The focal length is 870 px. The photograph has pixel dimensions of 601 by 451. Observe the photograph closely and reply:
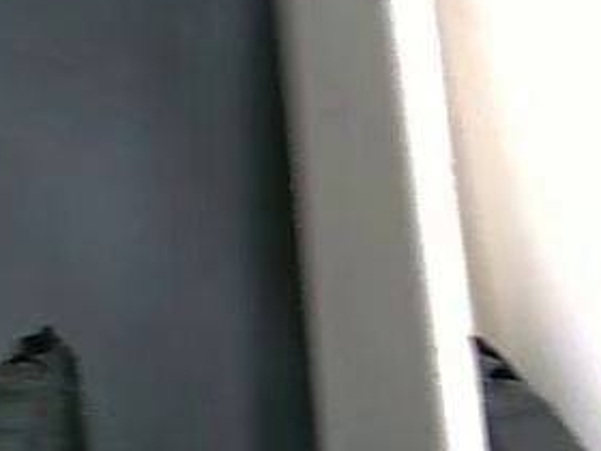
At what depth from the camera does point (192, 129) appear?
0.472ft

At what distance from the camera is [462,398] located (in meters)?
0.074

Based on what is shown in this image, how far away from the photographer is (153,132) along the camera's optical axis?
142 millimetres

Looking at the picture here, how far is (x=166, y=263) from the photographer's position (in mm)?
131

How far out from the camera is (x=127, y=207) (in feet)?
0.441

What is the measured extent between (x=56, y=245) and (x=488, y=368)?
7.2cm

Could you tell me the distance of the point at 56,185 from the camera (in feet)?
0.437

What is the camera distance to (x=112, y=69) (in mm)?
146

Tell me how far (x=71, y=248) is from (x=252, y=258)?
2.8 cm

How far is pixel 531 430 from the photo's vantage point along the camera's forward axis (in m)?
0.078

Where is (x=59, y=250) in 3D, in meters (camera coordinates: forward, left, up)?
(0.128, 0.036, -0.004)

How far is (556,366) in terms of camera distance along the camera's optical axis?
10.3cm

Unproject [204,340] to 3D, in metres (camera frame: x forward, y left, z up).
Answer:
(0.126, 0.014, -0.017)

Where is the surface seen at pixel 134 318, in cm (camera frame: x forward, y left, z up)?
(12.6, 2.4, -1.4)

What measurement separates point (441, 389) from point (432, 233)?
0.013 m
